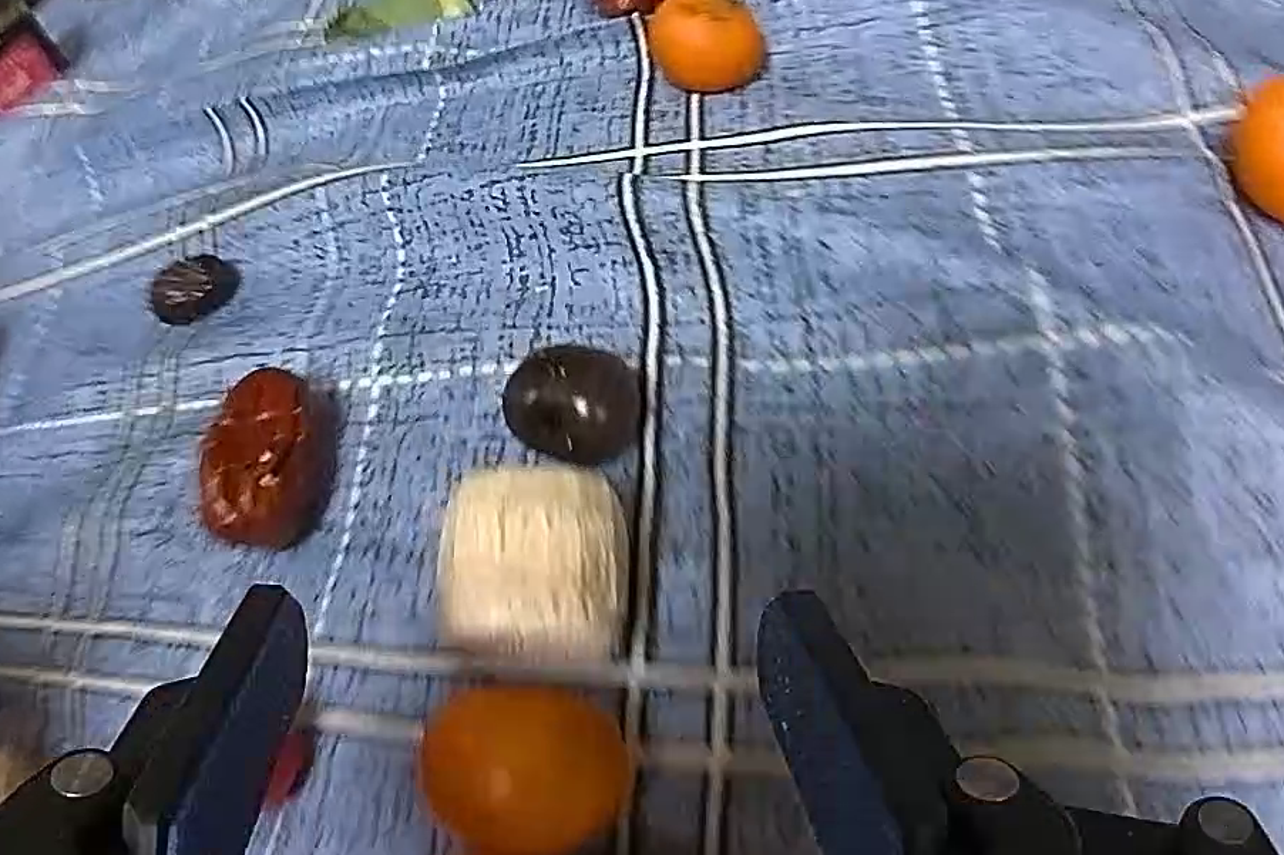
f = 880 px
**Suppose the image is cut down the middle and the two halves trade places. Would the red date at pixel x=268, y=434 then sit in the left-hand half?**
no

**To centre the red date in the shot, which way should the camera pan, right or left?**
left

